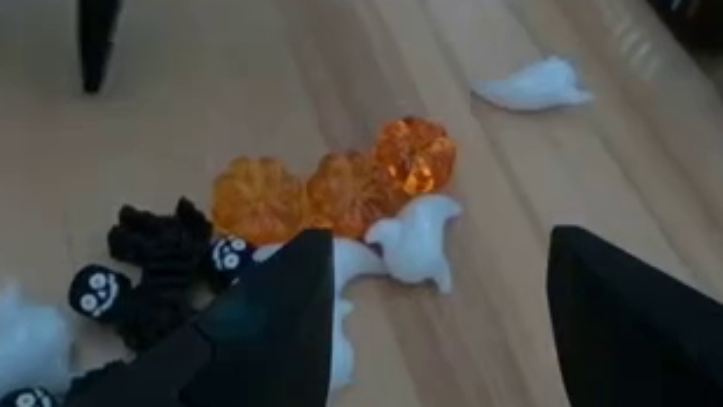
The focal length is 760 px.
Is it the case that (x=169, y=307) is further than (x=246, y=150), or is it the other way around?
(x=246, y=150)

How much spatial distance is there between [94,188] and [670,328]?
15.7 centimetres

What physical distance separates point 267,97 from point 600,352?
0.150 metres

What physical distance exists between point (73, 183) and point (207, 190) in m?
0.034

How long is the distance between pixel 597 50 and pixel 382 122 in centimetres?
8.7

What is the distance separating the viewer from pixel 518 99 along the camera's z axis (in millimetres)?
232

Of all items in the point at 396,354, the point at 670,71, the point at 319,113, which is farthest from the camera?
the point at 670,71

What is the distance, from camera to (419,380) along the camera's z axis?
0.188 metres

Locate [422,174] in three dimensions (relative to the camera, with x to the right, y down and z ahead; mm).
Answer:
(16, -8, 204)

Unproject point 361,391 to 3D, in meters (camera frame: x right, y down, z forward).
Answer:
(0.000, 0.044, 0.183)

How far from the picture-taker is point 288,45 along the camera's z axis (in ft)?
0.762

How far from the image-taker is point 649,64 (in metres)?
0.257

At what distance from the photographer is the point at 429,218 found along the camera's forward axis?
19.6 centimetres

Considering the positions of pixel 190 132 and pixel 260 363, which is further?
pixel 190 132

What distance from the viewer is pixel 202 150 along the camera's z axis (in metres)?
0.207

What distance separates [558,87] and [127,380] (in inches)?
7.53

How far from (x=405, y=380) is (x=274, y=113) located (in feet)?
0.270

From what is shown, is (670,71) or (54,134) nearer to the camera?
(54,134)

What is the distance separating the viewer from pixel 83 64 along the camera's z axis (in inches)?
7.98

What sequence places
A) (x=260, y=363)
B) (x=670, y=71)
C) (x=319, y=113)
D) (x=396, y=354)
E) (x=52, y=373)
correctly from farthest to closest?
1. (x=670, y=71)
2. (x=319, y=113)
3. (x=396, y=354)
4. (x=52, y=373)
5. (x=260, y=363)

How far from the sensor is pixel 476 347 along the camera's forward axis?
7.69 inches

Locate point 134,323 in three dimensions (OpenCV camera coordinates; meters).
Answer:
(-0.050, 0.026, 0.170)

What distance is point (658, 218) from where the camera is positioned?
0.223 metres
